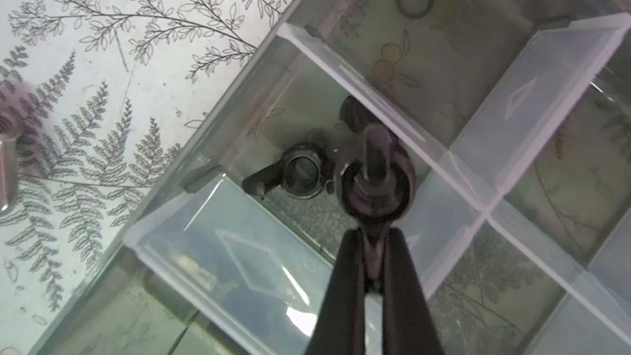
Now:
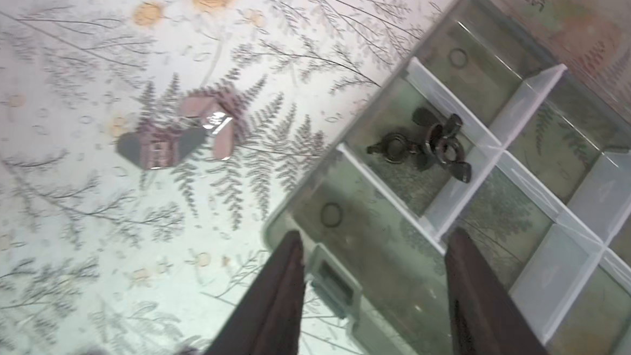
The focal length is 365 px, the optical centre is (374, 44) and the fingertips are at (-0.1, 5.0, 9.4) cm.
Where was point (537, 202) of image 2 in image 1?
[544, 263]
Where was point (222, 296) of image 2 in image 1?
out of view
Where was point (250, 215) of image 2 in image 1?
[75, 286]
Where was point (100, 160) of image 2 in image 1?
out of view
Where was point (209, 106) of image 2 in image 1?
out of view
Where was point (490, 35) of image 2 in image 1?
out of view
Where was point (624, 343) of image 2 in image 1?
out of view
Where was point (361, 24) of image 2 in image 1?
out of view
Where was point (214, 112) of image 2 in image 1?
out of view
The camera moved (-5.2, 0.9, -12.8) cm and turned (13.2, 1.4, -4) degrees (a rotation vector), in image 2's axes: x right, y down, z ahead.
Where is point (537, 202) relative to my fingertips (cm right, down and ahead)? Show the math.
Same point in image 1: (544, 263)
Lens distortion: small
Without the rotation = (544, 263) rotated by (-13.2, -1.4, 4) degrees = (544, 409)
Parallax in y = 409 - 202 = 207 px
Pixels from centre = 409 - 44 = 365 px
Depth = (focal length * move down - pixels from centre * move ahead) / parallax = (365 * 0.9 - 365 * (-12.8)) / 207 = (328.5 - (-4672)) / 207 = 5000.5 / 207 = 24.2 cm
Right of the camera: about 10.8 cm
Down from the camera: about 9.8 cm
Offset = (right, down, depth) - fingertips = (10.8, 9.8, 24.2) - (-0.1, 5.0, 9.4) = (10.9, 4.8, 14.8) cm
Between the fingers? no
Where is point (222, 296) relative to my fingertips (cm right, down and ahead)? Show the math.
Same point in image 1: out of view, so can't triangulate
Depth: about 24.4 cm
Right of the camera: about -10.2 cm
Down from the camera: about 15.8 cm
Offset = (right, down, depth) - fingertips = (-10.2, 15.8, 24.4) - (-0.1, 5.0, 9.4) = (-10.1, 10.8, 15.0) cm
Between the fingers? no
